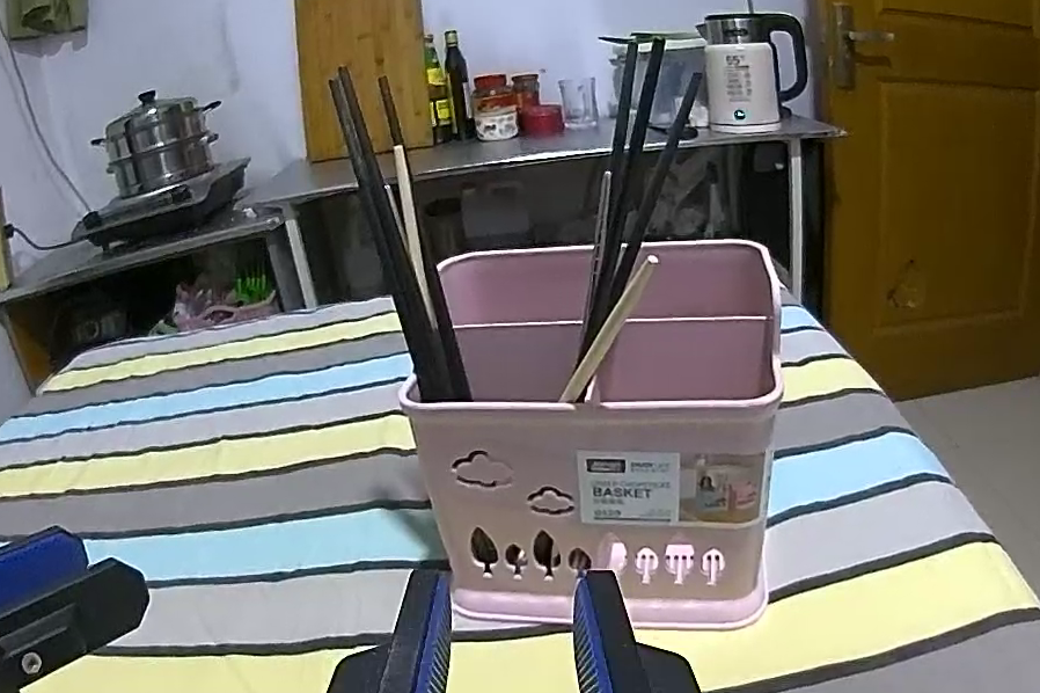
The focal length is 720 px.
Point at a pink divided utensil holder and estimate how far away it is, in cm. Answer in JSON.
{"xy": [642, 481], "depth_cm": 26.6}
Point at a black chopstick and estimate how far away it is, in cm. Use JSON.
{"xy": [410, 220], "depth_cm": 28.6}
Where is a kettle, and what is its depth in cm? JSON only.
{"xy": [745, 94], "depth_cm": 120.2}
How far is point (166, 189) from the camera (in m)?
1.32
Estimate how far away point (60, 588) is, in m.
0.14
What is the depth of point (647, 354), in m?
0.29
